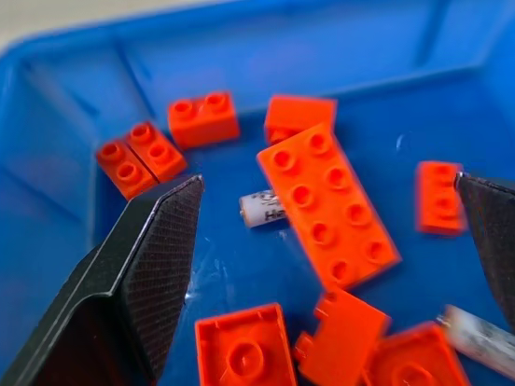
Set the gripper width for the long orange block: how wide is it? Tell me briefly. The estimated width of the long orange block is 1.3 inches.
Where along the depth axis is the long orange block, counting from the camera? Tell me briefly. The long orange block is at a depth of 5.9 inches.
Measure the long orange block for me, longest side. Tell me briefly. The real-world length of the long orange block comes to approximately 2.6 inches.
